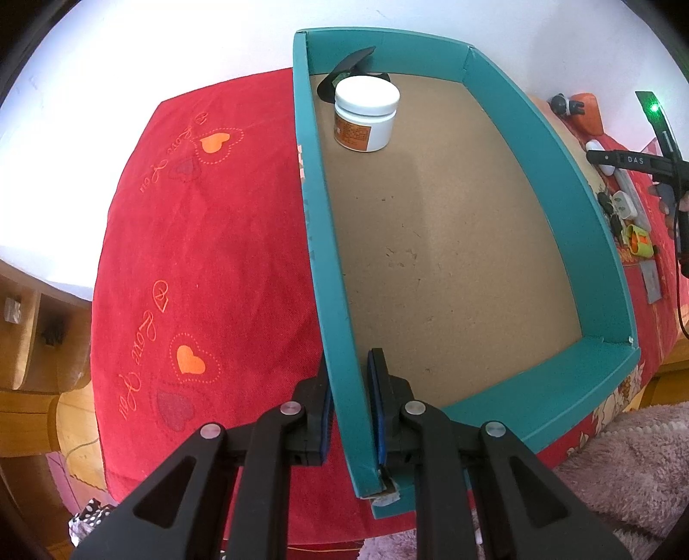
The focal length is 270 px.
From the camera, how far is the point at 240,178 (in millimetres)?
163

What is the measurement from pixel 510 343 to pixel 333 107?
0.219 meters

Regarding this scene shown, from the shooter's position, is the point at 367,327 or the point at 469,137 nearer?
the point at 367,327

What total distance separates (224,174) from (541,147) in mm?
245

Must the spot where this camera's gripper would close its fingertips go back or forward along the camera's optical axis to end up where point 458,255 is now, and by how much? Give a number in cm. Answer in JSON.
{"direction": "forward", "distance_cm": 2.2}

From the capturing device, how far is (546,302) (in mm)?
149

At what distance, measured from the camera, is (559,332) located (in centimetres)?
14.5

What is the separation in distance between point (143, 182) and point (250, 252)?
0.137 metres

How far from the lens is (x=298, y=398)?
83 mm

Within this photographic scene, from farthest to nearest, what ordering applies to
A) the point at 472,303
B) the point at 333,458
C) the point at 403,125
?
1. the point at 403,125
2. the point at 472,303
3. the point at 333,458

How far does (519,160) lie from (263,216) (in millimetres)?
213

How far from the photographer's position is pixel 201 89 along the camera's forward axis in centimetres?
19.5

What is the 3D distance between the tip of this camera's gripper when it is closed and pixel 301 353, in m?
0.027

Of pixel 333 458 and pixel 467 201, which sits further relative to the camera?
pixel 467 201

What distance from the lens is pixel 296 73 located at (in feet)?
0.420

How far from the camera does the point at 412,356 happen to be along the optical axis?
13.8 cm

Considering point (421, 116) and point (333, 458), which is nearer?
point (333, 458)

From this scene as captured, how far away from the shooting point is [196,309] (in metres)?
0.140

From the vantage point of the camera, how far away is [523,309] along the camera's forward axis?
0.146 m

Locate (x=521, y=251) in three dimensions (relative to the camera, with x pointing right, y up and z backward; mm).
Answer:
(118, 26, -156)

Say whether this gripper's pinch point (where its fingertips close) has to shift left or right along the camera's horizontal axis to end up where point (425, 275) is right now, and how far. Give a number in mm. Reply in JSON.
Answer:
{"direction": "right", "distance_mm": 43}

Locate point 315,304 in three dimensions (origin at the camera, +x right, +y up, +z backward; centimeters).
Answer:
(-2.0, -0.9, -14.4)

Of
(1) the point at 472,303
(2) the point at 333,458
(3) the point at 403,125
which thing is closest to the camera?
(2) the point at 333,458

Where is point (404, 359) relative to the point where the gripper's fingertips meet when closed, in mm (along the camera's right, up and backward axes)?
(29, -3, -7)

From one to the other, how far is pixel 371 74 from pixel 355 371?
0.872 ft

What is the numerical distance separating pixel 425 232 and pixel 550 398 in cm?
12.6

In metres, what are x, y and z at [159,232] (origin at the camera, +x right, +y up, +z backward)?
(-0.137, 0.040, -0.150)
